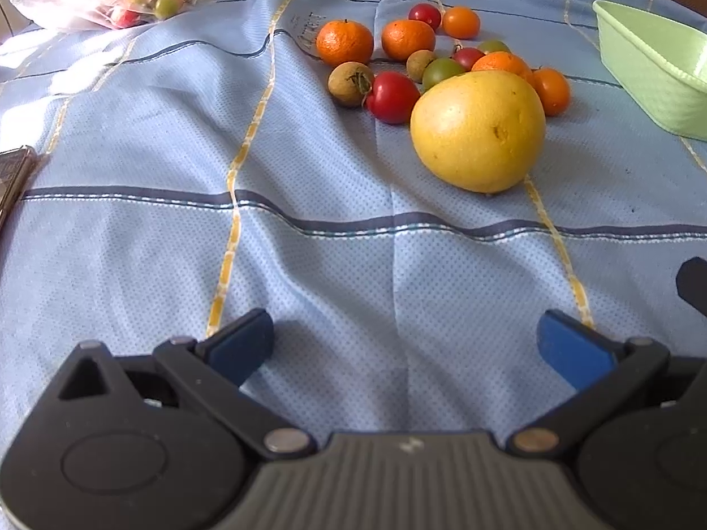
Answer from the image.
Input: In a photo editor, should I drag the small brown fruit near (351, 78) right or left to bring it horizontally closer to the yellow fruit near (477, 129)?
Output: right
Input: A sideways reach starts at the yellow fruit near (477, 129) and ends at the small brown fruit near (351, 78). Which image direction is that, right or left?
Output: left
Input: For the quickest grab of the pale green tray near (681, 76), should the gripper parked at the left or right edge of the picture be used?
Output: right
